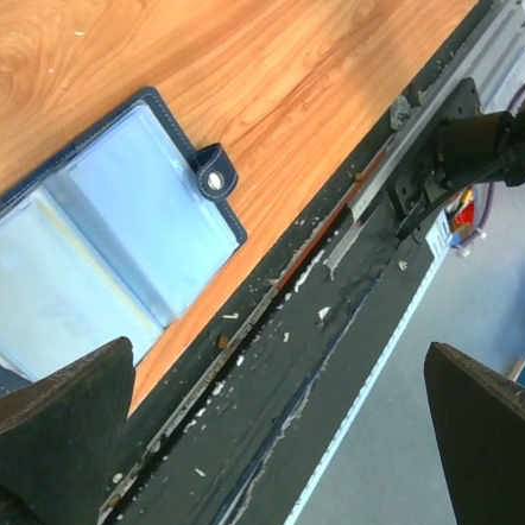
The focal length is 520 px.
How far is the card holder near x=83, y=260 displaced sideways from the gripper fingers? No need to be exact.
4 in left

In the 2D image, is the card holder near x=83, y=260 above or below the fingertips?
above

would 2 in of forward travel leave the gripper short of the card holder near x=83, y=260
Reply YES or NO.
YES

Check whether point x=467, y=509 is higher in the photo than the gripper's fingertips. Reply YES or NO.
NO

